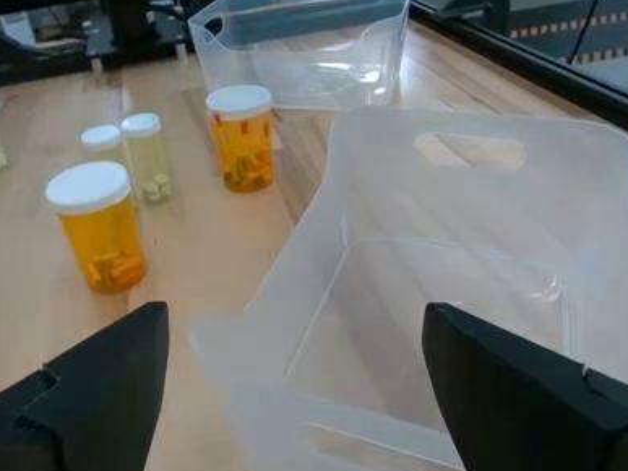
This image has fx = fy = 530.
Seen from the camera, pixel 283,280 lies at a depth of 0.245 metres.
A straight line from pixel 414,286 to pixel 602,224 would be 0.095 metres long.
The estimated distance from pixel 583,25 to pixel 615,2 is 0.562 metres.
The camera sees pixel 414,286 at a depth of 0.297 metres.
